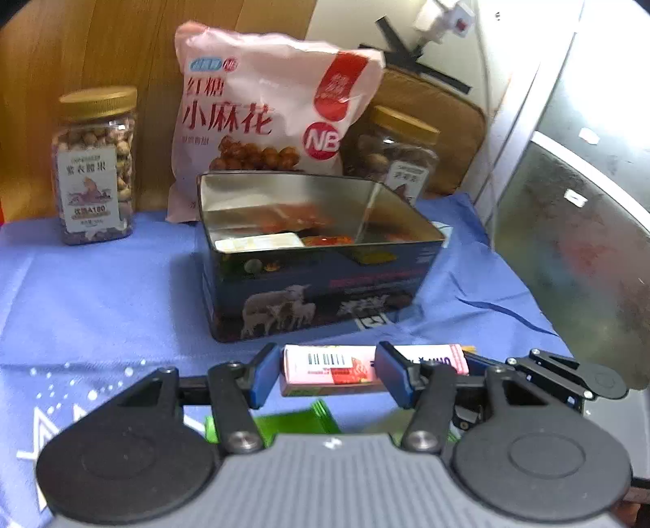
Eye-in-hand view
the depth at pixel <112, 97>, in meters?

0.185m

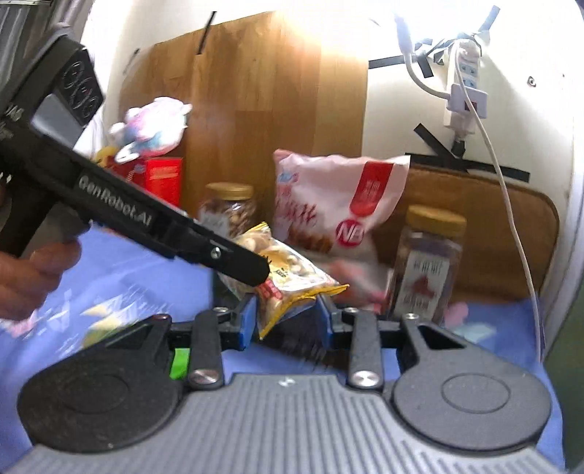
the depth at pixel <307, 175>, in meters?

0.429m

